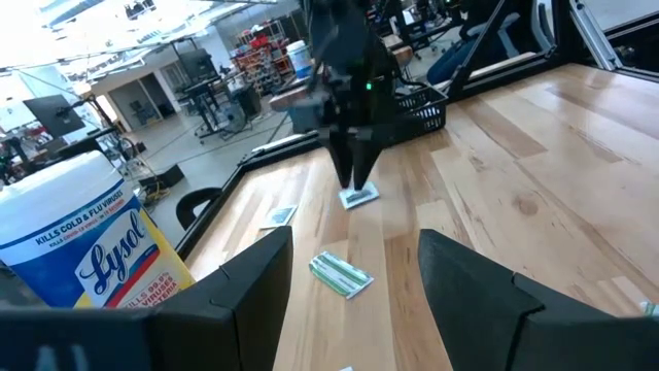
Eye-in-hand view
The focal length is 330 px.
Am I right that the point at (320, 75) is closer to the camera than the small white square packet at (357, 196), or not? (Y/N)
Y

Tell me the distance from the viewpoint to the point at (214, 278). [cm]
6.9 centimeters

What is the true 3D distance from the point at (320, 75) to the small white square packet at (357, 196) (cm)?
19.2 centimeters

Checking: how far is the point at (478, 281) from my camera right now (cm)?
7.3 centimeters

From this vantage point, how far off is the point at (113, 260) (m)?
0.329 meters

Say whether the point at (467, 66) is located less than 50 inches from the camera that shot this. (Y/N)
Y

